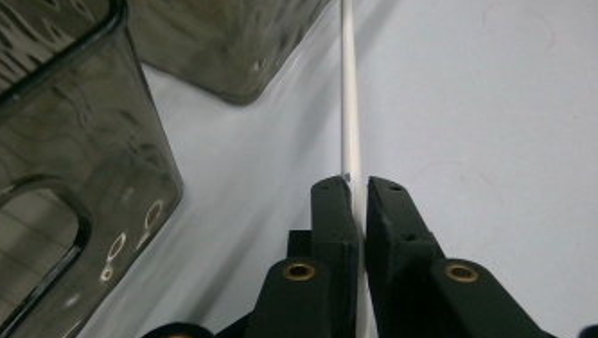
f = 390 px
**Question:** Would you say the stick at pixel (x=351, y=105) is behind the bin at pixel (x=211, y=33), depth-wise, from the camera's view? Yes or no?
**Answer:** Yes.

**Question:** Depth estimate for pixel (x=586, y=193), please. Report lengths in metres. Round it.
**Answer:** 0.16

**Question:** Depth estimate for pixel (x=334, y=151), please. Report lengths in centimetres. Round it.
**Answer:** 16

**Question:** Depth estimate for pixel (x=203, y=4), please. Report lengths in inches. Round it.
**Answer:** 5

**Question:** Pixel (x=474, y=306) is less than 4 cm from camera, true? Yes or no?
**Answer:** No.

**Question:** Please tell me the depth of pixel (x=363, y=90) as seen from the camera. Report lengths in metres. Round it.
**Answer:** 0.18

